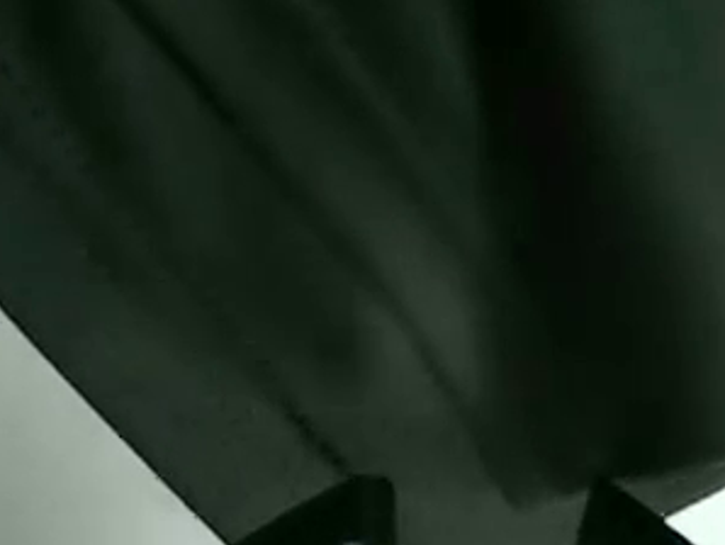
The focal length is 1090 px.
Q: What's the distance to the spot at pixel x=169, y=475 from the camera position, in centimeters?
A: approximately 14.4 centimeters
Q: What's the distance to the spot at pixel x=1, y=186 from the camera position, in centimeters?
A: approximately 13.3 centimeters
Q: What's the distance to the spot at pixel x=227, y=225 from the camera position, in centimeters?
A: approximately 13.2 centimeters
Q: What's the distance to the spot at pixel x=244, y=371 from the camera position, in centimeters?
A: approximately 13.7 centimeters
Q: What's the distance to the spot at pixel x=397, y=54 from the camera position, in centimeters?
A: approximately 12.3 centimeters
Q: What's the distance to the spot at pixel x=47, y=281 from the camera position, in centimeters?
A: approximately 13.7 centimeters
